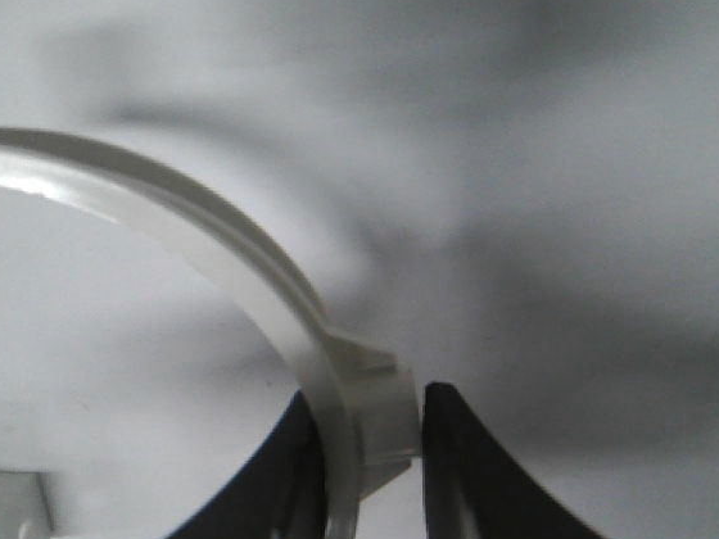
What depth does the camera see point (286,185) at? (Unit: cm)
Depth: 14.4 cm.
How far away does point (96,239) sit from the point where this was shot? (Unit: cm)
Around 15.0 cm.
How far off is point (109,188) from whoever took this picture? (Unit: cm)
Depth: 8.8 cm.
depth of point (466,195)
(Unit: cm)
It's 14.3 cm away.
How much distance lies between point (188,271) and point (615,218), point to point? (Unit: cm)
The distance is about 10.0 cm.
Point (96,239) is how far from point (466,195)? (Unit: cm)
Close to 8.6 cm.
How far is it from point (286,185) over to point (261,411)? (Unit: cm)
I'd say 5.9 cm.
